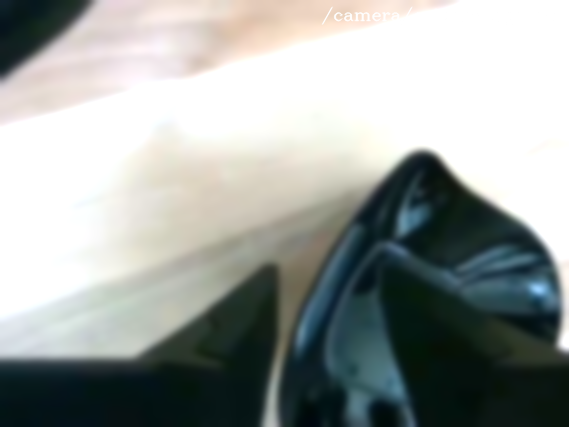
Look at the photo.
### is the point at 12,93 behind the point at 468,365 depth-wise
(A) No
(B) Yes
B

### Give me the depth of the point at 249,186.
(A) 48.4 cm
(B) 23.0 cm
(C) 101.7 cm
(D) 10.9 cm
D

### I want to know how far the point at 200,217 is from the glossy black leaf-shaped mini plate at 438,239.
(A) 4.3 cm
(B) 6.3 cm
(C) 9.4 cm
B

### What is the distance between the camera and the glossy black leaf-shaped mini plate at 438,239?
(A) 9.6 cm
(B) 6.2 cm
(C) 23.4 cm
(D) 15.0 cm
A

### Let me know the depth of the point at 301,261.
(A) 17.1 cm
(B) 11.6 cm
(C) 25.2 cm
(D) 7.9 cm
B

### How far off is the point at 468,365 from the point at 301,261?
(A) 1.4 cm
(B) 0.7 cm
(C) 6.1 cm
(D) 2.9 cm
C

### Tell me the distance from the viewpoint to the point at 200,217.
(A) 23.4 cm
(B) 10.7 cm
B

